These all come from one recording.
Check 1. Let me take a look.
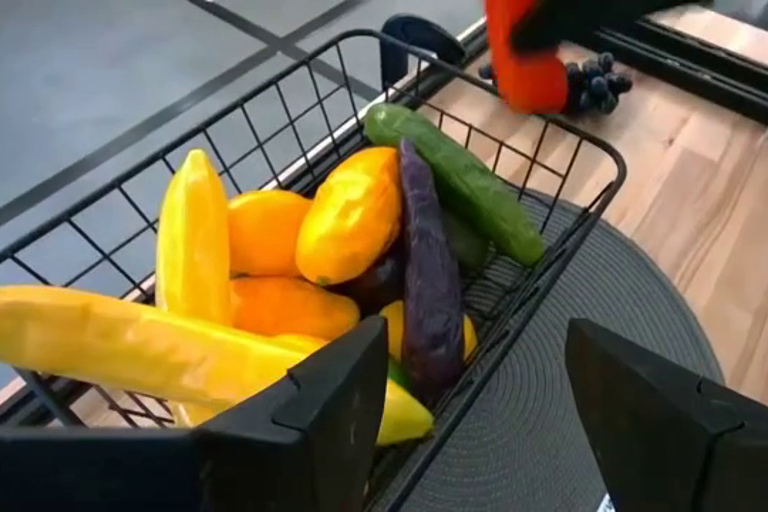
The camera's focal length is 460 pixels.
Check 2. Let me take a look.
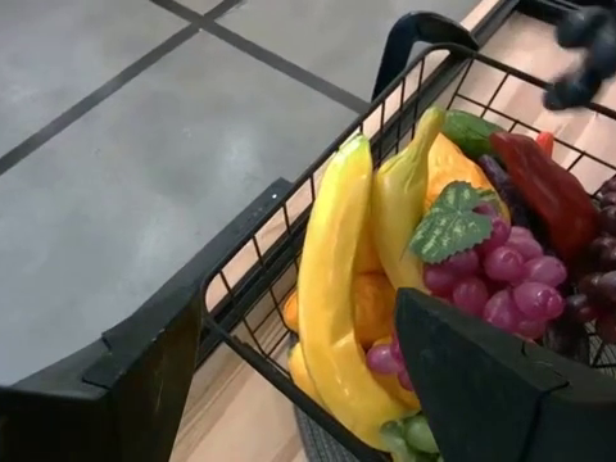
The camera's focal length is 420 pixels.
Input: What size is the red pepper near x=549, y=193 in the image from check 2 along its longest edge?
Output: 82 millimetres.
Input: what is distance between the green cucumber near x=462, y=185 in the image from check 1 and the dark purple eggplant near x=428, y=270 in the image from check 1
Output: ~76 millimetres
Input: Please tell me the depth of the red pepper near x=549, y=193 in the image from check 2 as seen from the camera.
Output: 258 millimetres.
